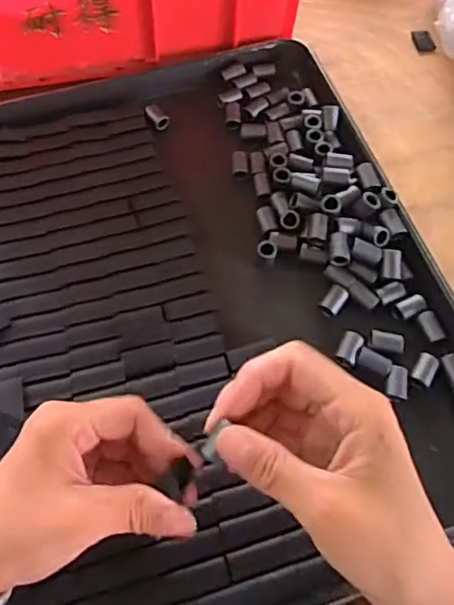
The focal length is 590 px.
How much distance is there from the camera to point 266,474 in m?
0.286

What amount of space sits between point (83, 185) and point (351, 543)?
11.87 inches

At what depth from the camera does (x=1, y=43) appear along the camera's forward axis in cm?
43.9

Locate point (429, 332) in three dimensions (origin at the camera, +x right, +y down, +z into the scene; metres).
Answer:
(0.133, 0.015, 0.413)

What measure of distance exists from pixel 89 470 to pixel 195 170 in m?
0.228

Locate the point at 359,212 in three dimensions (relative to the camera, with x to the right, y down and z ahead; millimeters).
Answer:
(94, -68, 425)

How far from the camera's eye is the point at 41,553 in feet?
0.948

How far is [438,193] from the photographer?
46.6cm

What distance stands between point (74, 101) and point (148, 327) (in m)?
0.219

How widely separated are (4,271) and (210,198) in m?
0.161

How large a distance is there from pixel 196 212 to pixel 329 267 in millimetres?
105

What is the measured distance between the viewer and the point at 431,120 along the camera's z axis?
19.39 inches

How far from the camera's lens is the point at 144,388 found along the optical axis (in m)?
0.382

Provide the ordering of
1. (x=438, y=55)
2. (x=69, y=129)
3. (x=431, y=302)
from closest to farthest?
(x=431, y=302), (x=69, y=129), (x=438, y=55)

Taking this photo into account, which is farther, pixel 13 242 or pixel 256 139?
pixel 256 139

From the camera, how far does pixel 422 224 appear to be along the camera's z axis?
45.7 cm

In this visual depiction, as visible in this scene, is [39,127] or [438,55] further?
[438,55]

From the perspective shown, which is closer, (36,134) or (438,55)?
(36,134)

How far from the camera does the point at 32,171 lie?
44.5cm

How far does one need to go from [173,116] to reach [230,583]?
13.00 inches

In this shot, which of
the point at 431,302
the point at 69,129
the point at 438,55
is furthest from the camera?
the point at 438,55

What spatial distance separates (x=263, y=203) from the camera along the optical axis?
445 millimetres

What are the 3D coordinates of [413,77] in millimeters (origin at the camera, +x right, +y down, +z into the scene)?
(165, -202, 506)
